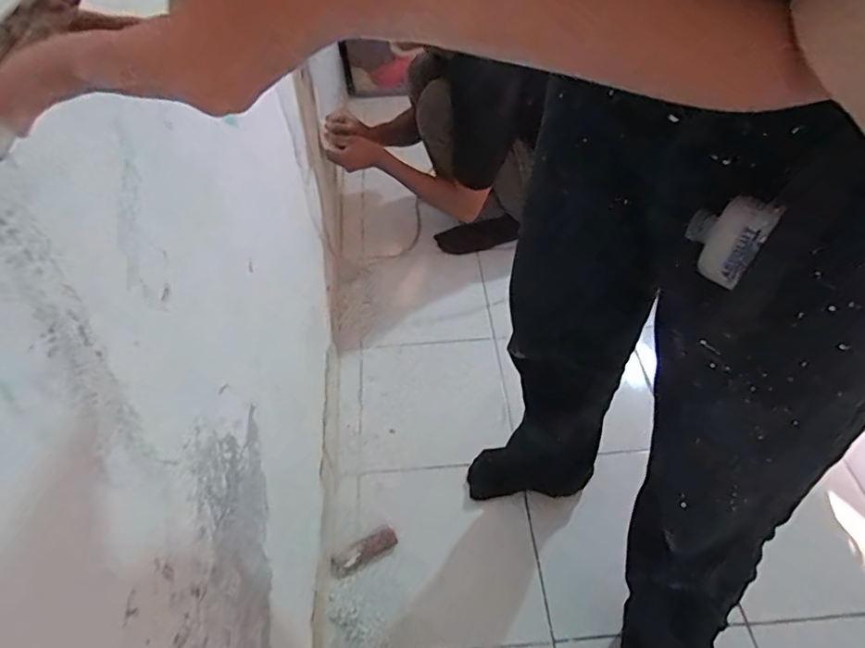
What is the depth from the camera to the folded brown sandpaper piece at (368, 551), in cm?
90.8
